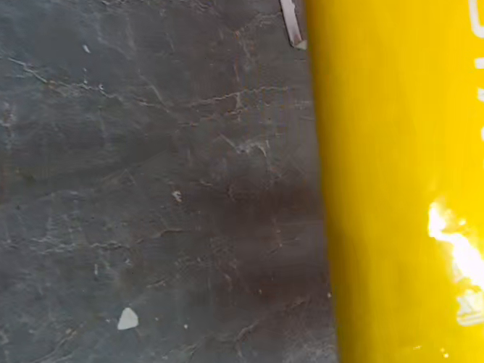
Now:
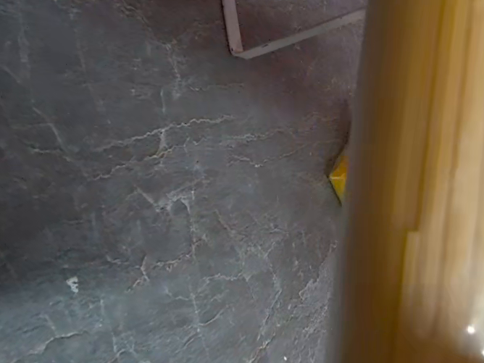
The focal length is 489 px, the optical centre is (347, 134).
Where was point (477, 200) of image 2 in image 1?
moved
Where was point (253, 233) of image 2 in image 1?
hidden
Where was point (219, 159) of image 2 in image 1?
[288, 117]
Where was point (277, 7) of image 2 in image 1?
out of view
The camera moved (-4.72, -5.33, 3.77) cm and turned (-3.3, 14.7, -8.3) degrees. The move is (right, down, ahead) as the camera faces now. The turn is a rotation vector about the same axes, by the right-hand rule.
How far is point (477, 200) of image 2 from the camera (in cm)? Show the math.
In image 1: it moved, so can't triangulate
Depth by eye ~ 7.8 cm
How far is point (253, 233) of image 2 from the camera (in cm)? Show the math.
In image 1: hidden, so can't triangulate
Depth by eye ~ 28.6 cm
